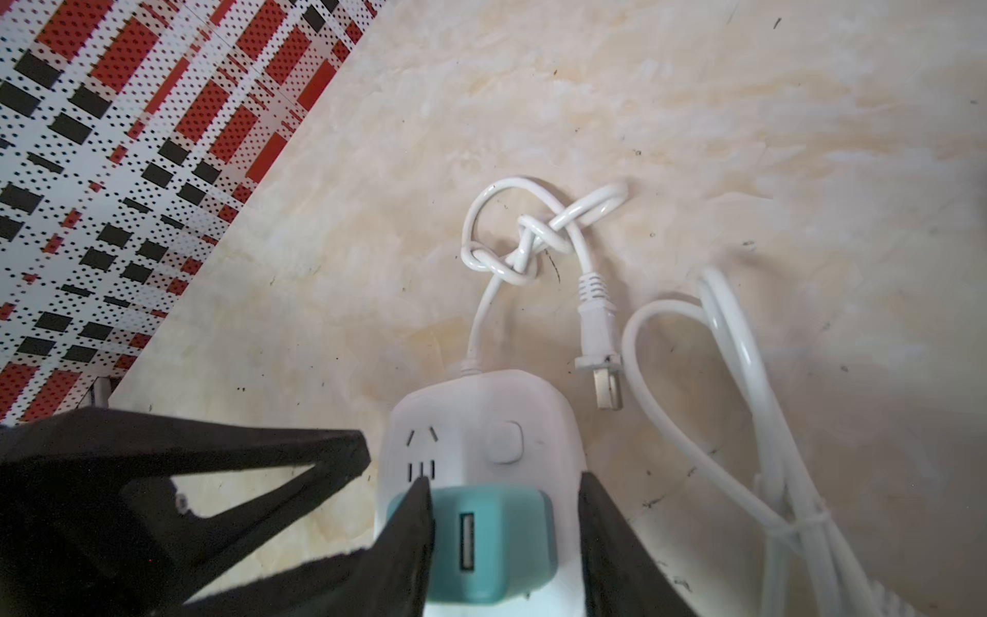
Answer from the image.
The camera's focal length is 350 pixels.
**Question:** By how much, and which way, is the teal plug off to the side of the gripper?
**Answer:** In the left-right direction, the teal plug is displaced from the claw by 1 millimetre left.

